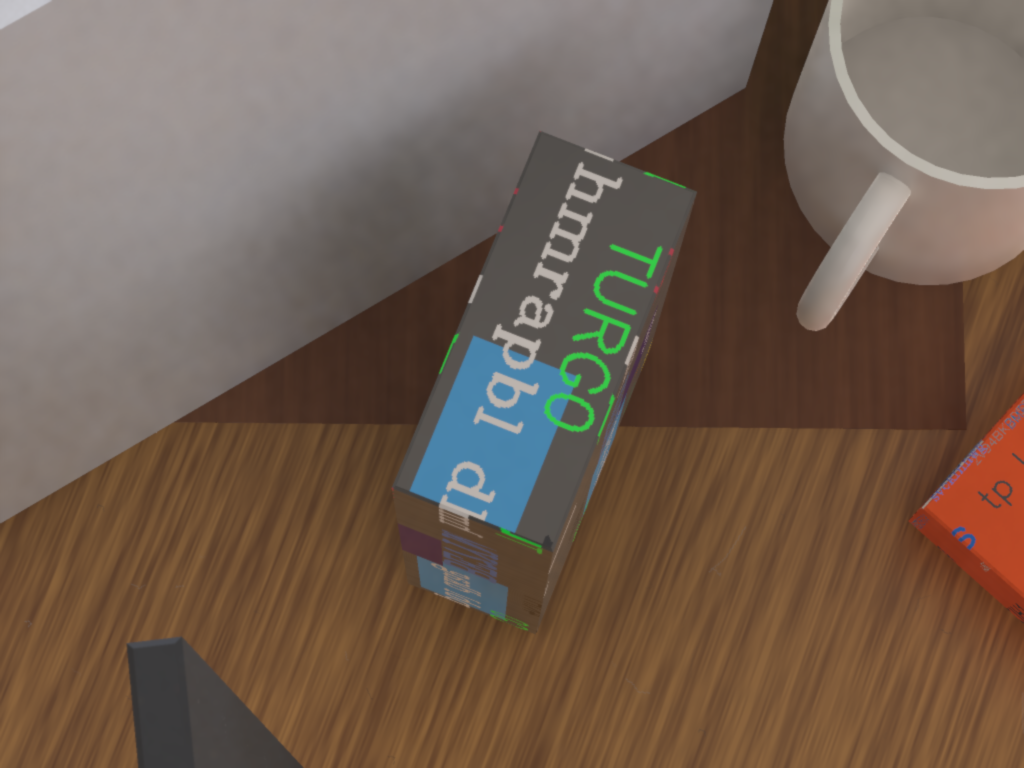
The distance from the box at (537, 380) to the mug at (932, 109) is 235 millimeters.
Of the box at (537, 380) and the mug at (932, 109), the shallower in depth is the box.
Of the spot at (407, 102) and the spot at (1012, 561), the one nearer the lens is the spot at (407, 102).
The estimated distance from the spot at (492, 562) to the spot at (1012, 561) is 169 millimeters.
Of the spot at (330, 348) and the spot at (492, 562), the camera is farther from the spot at (330, 348).
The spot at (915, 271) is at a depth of 803 millimeters.
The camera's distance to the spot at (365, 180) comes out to 687 millimeters.
